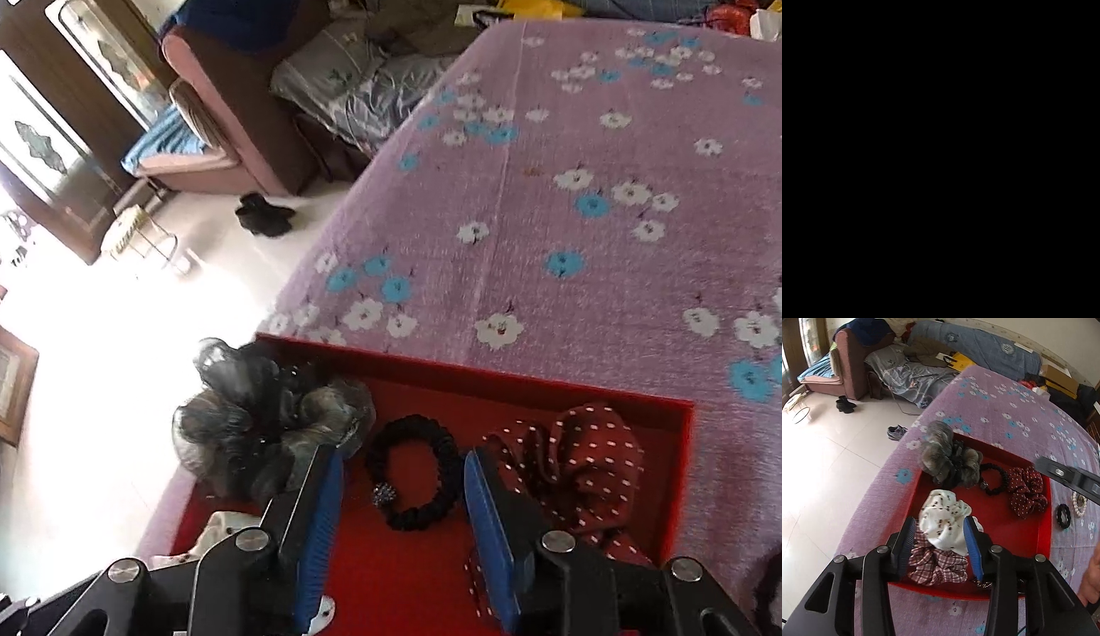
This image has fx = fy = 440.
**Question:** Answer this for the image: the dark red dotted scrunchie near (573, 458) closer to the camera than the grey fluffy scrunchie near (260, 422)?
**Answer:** Yep.

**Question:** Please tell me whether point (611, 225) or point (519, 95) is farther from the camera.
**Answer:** point (519, 95)

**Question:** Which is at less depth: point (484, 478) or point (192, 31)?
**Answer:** point (484, 478)

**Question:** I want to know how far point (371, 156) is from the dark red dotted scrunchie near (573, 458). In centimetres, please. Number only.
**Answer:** 141.0

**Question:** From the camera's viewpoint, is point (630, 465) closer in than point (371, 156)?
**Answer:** Yep.

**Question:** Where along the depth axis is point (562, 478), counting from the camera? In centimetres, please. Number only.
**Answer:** 15.6

